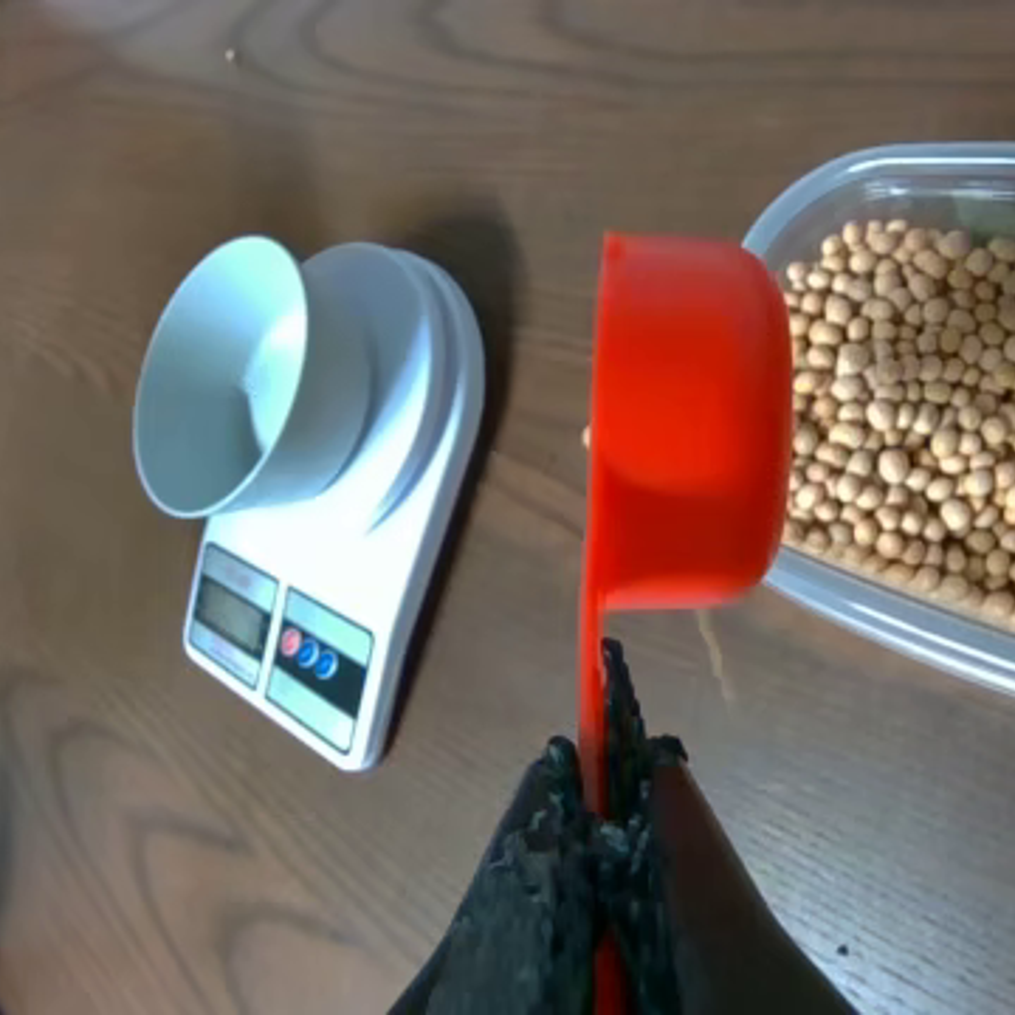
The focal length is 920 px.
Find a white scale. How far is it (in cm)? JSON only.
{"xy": [314, 562], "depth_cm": 40.9}
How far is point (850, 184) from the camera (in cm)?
24.0
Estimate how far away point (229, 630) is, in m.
0.446
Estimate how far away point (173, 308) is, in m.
0.405
